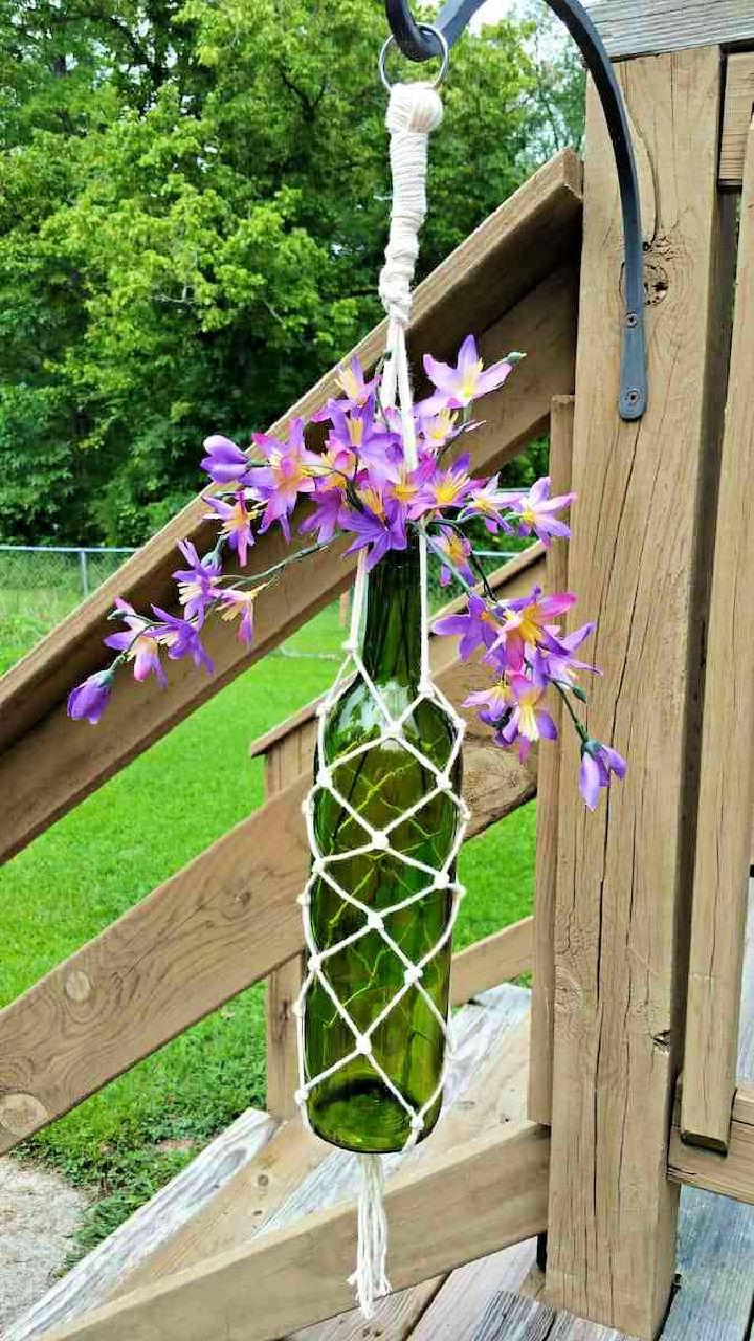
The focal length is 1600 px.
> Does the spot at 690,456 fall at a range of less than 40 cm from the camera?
No
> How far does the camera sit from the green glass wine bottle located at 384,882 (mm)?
790 mm
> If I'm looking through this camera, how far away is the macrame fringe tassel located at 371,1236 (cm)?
81.2 cm
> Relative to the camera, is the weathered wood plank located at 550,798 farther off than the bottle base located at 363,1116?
Yes
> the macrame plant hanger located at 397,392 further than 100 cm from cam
No
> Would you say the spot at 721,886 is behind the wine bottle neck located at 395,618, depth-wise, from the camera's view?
Yes
